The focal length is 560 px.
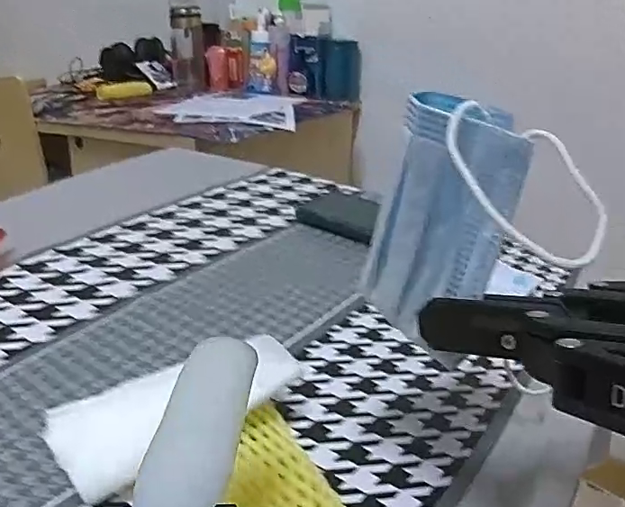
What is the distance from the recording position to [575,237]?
1129 mm

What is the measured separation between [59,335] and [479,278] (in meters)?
0.25

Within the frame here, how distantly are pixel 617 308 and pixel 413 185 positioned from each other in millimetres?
87

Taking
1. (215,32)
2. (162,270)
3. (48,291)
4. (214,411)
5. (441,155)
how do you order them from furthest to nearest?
1. (215,32)
2. (162,270)
3. (48,291)
4. (441,155)
5. (214,411)

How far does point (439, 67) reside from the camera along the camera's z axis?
46.17 inches

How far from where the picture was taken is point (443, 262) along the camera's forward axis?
199mm

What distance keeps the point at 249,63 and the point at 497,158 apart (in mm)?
1197

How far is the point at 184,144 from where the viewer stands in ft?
2.77

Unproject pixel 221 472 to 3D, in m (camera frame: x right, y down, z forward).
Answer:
(-0.020, 0.051, 0.121)

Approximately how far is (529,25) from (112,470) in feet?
3.80

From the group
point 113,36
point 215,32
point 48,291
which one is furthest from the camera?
point 113,36

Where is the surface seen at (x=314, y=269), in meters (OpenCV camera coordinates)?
(0.002, 0.012, 0.425)

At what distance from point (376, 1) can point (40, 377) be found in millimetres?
1164

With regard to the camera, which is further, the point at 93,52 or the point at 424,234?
the point at 93,52

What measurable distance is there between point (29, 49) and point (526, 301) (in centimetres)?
215.4

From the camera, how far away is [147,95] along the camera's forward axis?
1198 mm

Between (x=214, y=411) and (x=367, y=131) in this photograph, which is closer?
(x=214, y=411)

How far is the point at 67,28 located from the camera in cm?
170.0

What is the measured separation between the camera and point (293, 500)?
0.21m

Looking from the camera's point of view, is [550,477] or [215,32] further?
[215,32]

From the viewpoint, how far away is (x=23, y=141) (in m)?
1.05

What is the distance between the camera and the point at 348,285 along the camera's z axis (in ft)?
1.34

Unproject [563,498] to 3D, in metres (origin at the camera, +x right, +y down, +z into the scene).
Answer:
(0.131, 0.109, 0.237)
